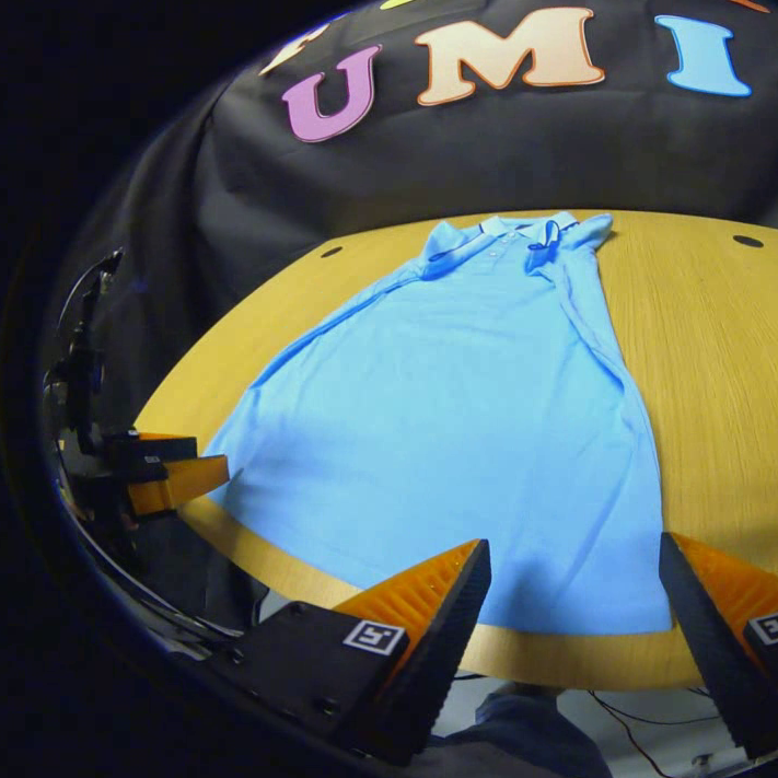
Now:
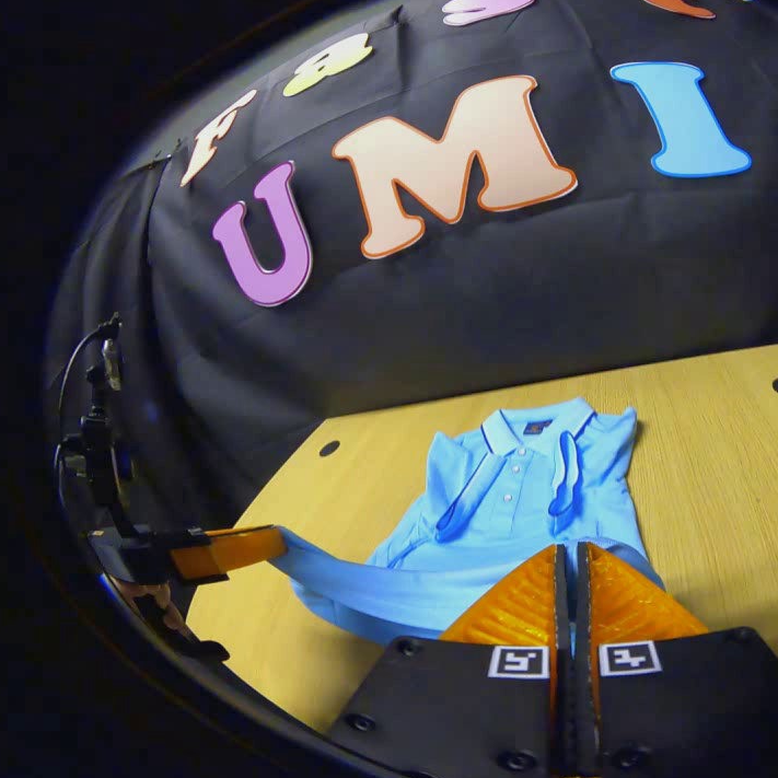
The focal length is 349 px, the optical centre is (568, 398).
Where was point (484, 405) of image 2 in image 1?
[482, 217]
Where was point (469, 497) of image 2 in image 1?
[461, 253]
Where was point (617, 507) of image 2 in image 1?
[584, 261]
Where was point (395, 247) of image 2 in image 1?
[446, 99]
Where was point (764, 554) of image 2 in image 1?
[698, 306]
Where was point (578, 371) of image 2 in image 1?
[570, 206]
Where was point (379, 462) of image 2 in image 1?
[380, 255]
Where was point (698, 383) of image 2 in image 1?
[668, 228]
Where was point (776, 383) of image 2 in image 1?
[737, 237]
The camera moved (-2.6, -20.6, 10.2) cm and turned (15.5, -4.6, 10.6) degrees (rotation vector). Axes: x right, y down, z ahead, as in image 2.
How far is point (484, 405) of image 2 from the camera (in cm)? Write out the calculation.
Same point in image 1: (482, 217)
Lens distortion: too large to triangulate
Depth ≈ 61.4 cm
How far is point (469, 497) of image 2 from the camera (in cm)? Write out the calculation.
Same point in image 1: (461, 253)
Lens distortion: too large to triangulate
Depth ≈ 39.2 cm
